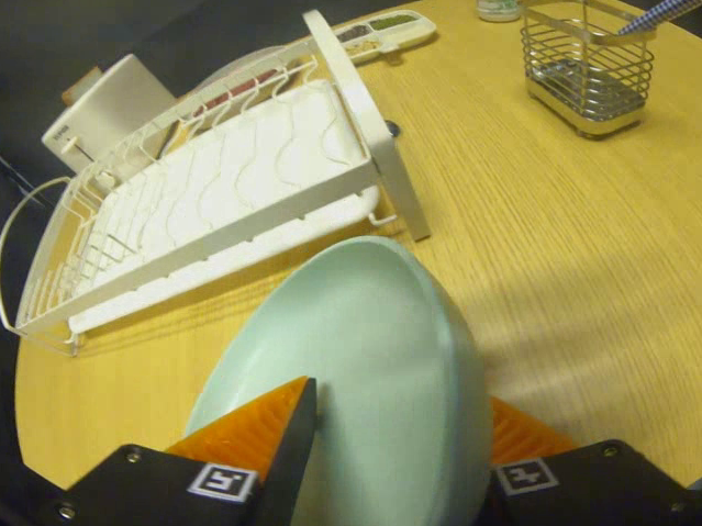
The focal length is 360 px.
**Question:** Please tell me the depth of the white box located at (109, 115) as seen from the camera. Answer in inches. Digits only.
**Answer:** 14.0

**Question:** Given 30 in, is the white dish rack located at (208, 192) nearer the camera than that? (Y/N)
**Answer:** Y.

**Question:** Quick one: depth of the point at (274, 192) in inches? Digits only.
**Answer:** 11.8

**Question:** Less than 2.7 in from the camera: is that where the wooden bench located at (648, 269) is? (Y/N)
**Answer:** N.

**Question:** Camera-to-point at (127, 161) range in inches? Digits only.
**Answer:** 16.0

